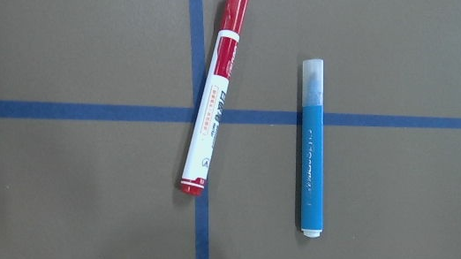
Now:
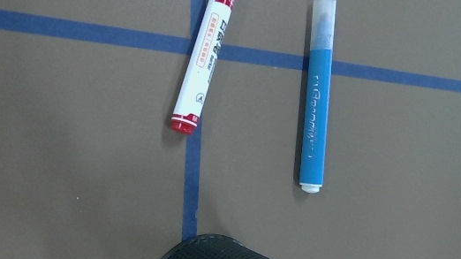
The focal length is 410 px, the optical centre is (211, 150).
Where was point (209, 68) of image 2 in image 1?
[212, 135]
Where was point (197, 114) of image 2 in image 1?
[204, 177]
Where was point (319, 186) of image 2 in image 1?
[319, 231]
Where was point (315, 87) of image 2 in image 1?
[310, 140]
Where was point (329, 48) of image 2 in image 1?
[320, 103]
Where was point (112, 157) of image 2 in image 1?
[129, 222]
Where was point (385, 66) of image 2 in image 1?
[373, 113]
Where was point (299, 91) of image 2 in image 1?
[295, 144]
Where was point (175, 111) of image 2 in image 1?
[183, 176]
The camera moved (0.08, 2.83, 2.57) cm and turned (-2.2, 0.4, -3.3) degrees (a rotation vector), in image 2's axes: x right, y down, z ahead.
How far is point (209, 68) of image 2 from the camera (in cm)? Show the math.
Same point in image 1: (212, 135)
Lens distortion: small
With the camera's turn undone = (212, 135) rotated by (2.2, -0.4, 3.3) degrees = (210, 119)
Parallax in y = 119 − 68 = 51 px
Pixels from centre = 119 − 150 = -31 px
Depth = (focal length × move down − pixels from centre × move ahead) ÷ parallax = (410 × 2.83 − (-31) × 2.57) ÷ 51 = (1160.3 − (-79.67)) ÷ 51 = 1239.97 ÷ 51 = 24.3 cm
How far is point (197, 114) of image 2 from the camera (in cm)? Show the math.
Same point in image 1: (204, 177)
Lens distortion: small
With the camera's turn undone = (204, 177) rotated by (2.2, -0.4, 3.3) degrees = (200, 161)
Parallax in y = 161 − 114 = 47 px
Pixels from centre = 161 − 150 = 11 px
Depth = (focal length × move down − pixels from centre × move ahead) ÷ parallax = (410 × 2.83 − 11 × 2.57) ÷ 47 = (1160.3 − 28.27) ÷ 47 = 1132.03 ÷ 47 = 24.1 cm
